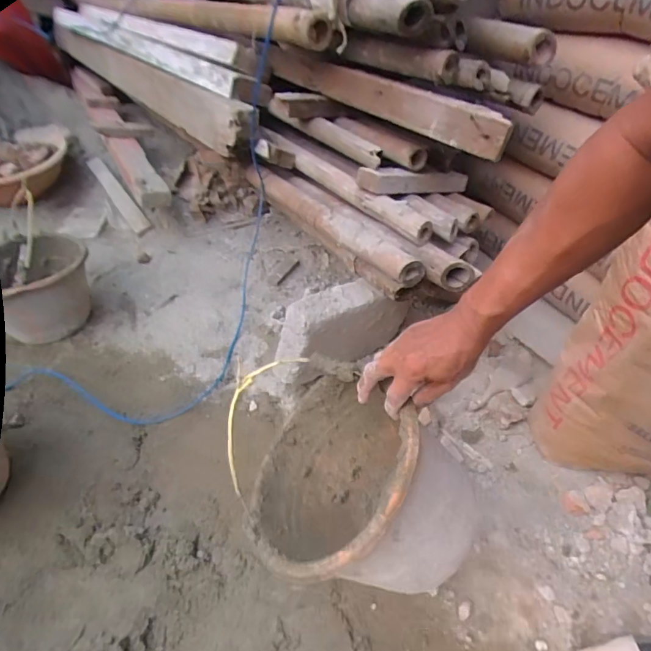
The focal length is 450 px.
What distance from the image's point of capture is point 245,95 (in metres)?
1.149

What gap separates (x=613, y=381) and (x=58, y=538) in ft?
3.053

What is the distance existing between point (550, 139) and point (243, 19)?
0.747m

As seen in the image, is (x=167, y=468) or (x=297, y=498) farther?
(x=167, y=468)

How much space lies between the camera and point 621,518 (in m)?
0.754

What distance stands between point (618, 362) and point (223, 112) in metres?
0.918

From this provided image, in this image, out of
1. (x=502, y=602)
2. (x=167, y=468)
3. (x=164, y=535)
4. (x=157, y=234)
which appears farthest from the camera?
(x=157, y=234)

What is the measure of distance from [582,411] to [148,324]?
99.8 cm

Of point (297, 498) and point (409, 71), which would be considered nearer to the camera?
point (297, 498)

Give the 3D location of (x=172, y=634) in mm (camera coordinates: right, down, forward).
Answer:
(-236, 477, 693)

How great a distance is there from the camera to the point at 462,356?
1.473 ft

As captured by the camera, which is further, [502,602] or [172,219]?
[172,219]

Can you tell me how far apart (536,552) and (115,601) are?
0.686 m

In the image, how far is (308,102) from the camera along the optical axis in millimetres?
973

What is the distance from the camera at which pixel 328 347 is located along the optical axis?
0.950m

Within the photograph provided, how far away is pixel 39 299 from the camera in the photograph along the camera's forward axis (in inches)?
41.25

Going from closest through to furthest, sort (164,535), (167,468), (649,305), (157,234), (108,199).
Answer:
1. (649,305)
2. (164,535)
3. (167,468)
4. (157,234)
5. (108,199)

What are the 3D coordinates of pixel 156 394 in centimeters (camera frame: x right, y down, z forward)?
(-38.1, 15.6, 101.2)

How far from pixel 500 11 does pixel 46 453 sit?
4.250 ft

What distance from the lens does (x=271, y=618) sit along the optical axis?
2.291 ft

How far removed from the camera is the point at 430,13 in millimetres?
683

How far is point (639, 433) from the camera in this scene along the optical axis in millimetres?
697

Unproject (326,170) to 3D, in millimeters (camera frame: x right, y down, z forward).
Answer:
(2, -329, 950)
